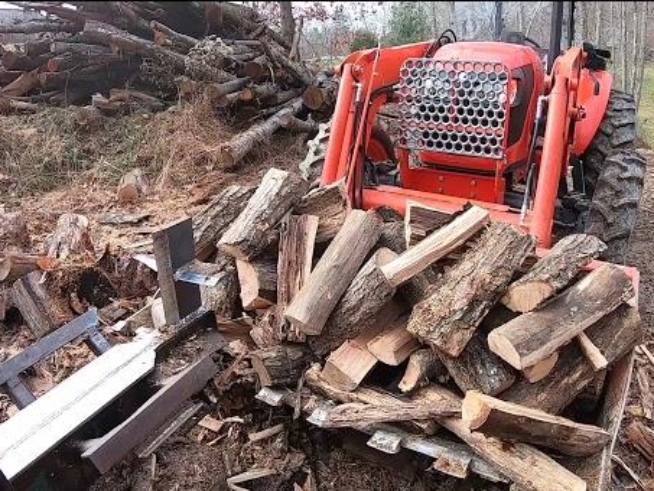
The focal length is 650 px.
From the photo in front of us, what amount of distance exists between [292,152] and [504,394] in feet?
22.6

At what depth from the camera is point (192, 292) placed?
341cm

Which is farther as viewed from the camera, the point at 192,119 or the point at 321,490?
the point at 192,119

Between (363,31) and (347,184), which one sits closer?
(347,184)

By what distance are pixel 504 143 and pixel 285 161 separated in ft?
17.2

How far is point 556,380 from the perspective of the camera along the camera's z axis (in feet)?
10.1

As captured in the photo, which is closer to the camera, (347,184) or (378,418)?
(378,418)

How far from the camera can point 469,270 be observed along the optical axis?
3.10 m

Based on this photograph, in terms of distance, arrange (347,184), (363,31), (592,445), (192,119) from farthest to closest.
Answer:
(363,31) > (192,119) > (347,184) > (592,445)

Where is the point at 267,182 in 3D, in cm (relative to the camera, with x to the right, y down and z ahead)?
(-33, -35, 369)

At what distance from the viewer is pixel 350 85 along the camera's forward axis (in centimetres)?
468

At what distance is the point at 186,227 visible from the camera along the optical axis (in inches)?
135

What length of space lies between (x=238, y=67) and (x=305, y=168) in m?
5.05

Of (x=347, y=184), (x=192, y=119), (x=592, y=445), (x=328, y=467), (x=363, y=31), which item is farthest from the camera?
(x=363, y=31)

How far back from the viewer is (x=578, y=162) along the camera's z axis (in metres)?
5.45

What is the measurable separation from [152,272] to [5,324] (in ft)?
3.80

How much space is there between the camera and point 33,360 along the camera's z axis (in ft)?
10.0

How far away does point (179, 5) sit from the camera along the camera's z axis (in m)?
10.9

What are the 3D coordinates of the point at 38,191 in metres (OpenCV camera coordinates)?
(-3.70, -0.69, 8.33)

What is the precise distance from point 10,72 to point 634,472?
32.5ft

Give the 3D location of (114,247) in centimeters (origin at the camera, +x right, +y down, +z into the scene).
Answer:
(-200, 2, 612)

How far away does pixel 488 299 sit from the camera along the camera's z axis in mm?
3043

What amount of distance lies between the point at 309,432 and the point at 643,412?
198 centimetres
